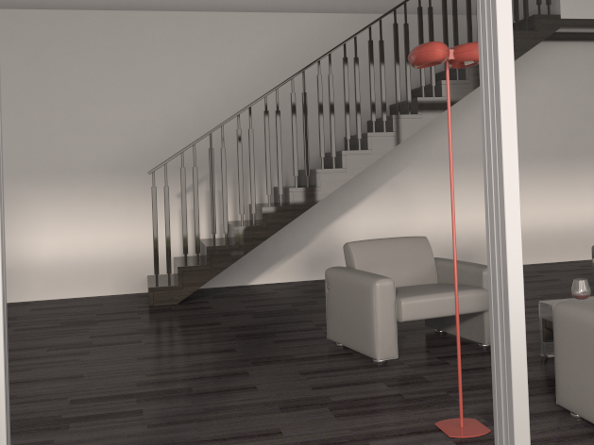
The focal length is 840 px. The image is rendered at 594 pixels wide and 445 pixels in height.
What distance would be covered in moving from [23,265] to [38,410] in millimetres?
4438

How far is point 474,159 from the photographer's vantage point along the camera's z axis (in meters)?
9.73

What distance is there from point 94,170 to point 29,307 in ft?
5.01

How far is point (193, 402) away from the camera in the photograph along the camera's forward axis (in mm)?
4694

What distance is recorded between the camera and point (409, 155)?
958 centimetres

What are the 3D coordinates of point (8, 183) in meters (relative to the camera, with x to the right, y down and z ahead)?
(-2.93, -0.41, 8.81)

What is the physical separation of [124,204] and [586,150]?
5490 millimetres

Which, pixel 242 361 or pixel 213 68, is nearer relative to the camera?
pixel 242 361

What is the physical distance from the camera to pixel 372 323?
527 centimetres

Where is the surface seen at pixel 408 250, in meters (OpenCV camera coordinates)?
(0.80, 0.20, 6.02)

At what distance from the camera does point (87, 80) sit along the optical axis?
8.89 metres

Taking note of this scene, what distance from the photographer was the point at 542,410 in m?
4.14

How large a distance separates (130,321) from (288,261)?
2.42 metres

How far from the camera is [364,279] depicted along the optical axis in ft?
17.6

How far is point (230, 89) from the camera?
30.1 feet

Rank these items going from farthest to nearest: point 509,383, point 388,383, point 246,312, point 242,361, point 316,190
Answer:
1. point 316,190
2. point 246,312
3. point 242,361
4. point 388,383
5. point 509,383

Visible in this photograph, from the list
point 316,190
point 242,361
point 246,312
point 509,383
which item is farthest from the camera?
point 316,190

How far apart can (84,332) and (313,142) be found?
11.5ft

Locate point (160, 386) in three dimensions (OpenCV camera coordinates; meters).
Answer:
(-0.79, 0.95, 5.09)

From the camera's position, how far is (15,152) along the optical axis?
28.9ft

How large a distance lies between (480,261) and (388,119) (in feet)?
7.49

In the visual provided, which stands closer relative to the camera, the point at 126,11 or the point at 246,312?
the point at 246,312

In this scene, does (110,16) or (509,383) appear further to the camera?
(110,16)
